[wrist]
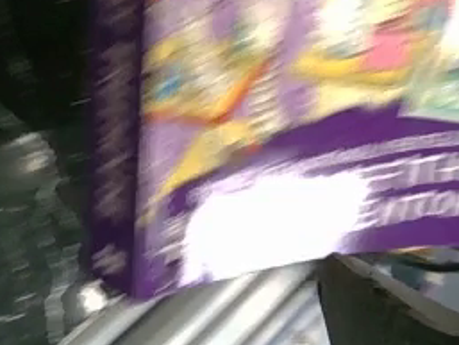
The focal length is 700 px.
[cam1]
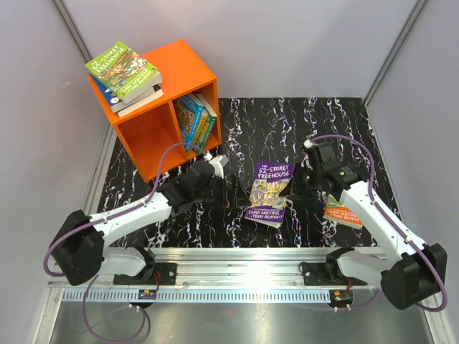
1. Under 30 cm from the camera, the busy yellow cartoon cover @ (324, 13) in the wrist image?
yes
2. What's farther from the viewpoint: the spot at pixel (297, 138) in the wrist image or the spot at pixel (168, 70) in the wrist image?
spot at pixel (297, 138) in the wrist image
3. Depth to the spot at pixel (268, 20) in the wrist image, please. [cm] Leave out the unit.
16.8
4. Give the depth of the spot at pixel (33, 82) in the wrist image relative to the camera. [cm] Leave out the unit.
25.9
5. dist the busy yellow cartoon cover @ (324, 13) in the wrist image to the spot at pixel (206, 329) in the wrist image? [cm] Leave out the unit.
23.0
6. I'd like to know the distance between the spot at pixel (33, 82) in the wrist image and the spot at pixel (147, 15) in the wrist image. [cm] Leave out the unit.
12.2
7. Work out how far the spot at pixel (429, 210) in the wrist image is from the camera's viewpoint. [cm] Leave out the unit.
22.0
